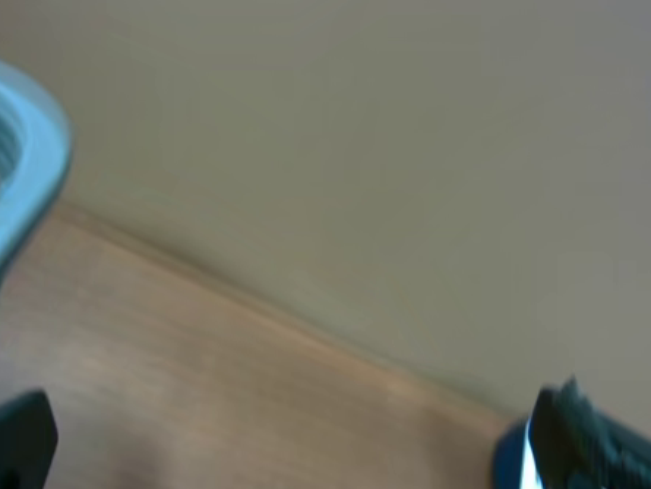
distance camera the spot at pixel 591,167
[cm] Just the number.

41.1

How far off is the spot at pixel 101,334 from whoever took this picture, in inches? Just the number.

17.5

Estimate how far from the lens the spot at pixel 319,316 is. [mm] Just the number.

576

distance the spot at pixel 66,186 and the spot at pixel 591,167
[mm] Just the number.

543

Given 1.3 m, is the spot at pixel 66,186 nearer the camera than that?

Yes.

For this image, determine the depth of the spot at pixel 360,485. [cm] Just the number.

44.4

